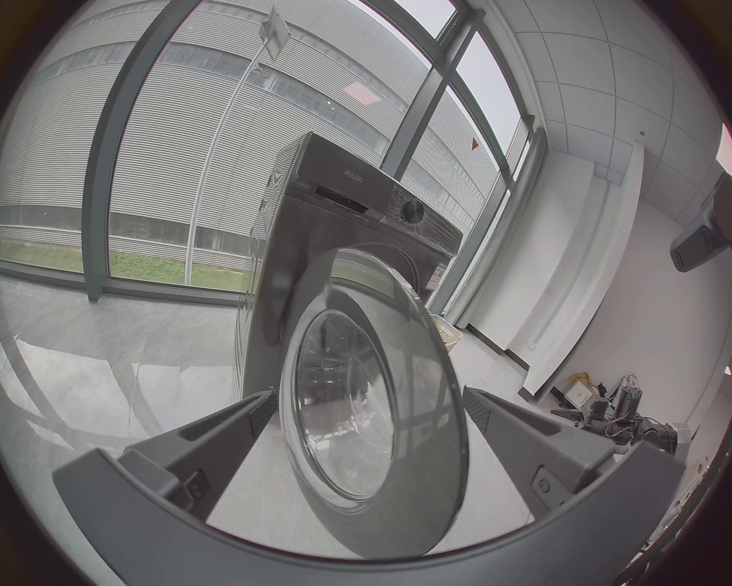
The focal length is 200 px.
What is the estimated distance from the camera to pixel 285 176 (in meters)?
0.32

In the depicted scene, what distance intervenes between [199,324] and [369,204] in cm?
98.0

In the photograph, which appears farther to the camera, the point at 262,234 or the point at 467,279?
the point at 467,279

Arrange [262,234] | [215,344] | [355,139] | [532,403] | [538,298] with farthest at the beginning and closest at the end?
[538,298] → [532,403] → [355,139] → [215,344] → [262,234]

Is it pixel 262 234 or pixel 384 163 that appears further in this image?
pixel 384 163

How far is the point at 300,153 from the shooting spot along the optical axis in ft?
0.94

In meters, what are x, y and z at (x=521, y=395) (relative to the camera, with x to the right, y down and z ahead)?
(1.509, 0.999, 1.461)

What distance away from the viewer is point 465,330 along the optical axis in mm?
2556

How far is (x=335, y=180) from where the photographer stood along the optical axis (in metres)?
0.33

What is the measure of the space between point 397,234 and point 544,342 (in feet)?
9.45

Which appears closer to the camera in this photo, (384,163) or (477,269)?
(384,163)

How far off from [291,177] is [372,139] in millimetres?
1042

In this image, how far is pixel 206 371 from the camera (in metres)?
0.62

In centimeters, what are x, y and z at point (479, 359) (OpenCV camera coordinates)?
(121.8, 71.9, 186.8)

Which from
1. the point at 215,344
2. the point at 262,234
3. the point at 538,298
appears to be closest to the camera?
the point at 262,234

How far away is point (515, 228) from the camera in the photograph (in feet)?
6.78

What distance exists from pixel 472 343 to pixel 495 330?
17.30 inches

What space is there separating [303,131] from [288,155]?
0.71 metres

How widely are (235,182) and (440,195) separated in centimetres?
147.6

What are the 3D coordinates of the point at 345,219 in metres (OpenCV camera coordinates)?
(-0.040, -0.149, 0.394)

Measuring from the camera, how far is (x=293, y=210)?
1.093ft

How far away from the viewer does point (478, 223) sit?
6.653 feet

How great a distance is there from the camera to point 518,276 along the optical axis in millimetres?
2107
